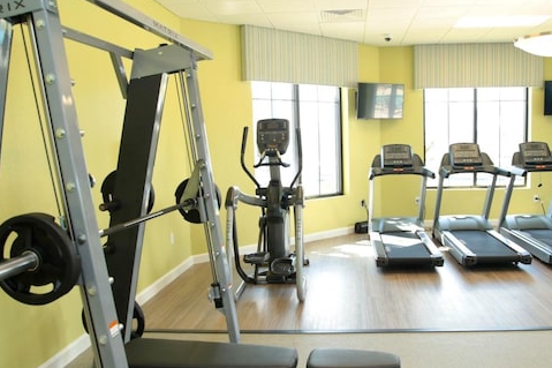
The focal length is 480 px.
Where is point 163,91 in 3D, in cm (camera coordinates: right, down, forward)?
(-54, -44, 240)

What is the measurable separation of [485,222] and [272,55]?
3668mm

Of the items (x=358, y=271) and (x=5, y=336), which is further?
(x=358, y=271)

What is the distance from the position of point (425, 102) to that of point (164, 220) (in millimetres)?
4880

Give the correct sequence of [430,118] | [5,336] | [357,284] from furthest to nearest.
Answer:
1. [430,118]
2. [357,284]
3. [5,336]

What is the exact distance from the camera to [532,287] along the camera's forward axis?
442 centimetres

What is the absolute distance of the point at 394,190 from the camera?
25.8ft

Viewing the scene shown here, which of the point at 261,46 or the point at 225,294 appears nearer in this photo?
the point at 225,294

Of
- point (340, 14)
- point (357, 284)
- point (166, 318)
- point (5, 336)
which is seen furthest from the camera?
point (340, 14)

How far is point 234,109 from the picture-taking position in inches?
246

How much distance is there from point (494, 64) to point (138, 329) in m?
6.88

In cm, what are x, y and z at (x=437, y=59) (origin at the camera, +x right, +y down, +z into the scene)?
(254, -195, 755)

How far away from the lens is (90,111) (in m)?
3.78

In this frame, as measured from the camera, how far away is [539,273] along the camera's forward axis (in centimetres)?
487

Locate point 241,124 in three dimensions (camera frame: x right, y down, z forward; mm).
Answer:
(-436, -765, 6305)

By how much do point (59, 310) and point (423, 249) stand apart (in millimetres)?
3838

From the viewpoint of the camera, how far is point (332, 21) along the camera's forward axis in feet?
20.0

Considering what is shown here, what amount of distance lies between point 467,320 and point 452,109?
5.04 meters

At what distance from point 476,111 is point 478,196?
1428mm

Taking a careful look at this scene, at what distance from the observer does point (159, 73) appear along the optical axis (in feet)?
8.06

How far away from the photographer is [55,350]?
3.19 metres

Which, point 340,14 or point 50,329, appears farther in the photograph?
point 340,14

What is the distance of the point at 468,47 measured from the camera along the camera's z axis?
24.6ft
